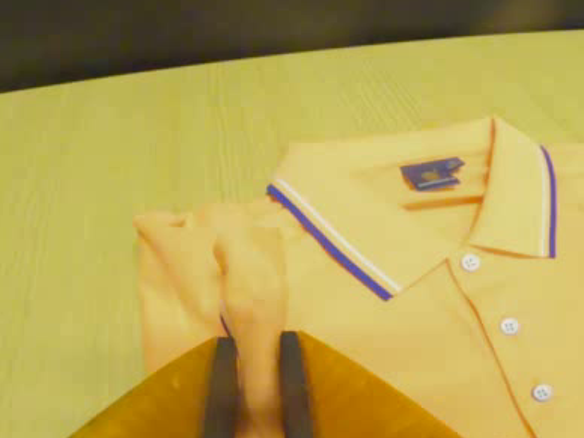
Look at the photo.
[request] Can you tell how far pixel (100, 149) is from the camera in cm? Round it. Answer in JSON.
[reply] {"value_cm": 32}
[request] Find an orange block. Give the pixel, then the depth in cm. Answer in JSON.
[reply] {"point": null, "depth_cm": null}
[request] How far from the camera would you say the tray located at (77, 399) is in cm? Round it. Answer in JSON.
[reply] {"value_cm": null}
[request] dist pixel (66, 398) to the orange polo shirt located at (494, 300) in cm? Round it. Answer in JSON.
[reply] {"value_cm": 21}
